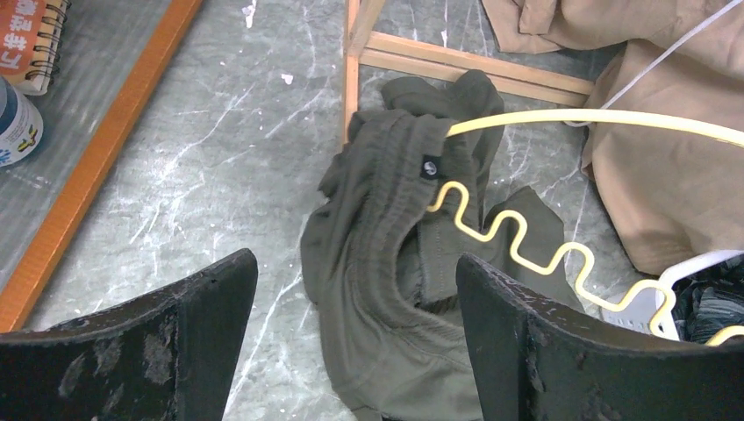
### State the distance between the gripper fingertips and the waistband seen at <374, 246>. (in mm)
About 136 mm.

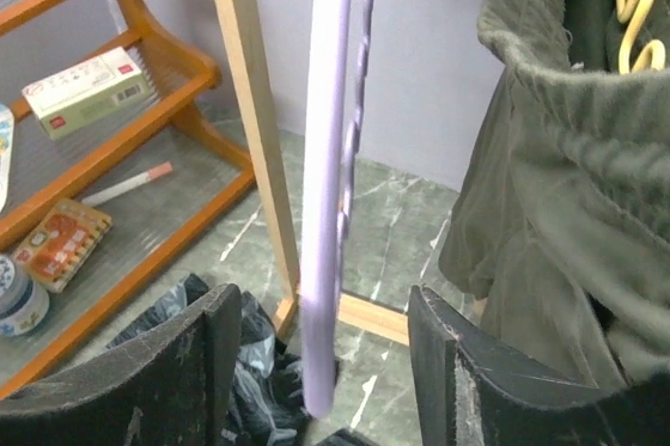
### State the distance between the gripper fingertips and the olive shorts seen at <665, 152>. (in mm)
About 91 mm.

